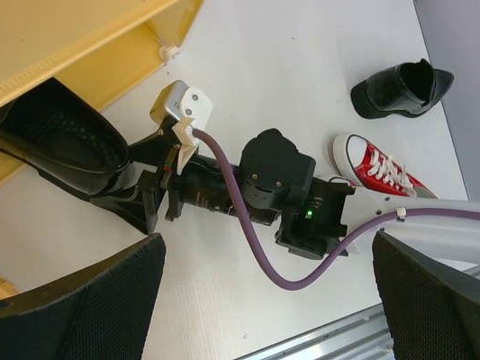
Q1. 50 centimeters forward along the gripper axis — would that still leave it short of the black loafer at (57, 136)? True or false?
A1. false

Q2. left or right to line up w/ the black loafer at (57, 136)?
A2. left

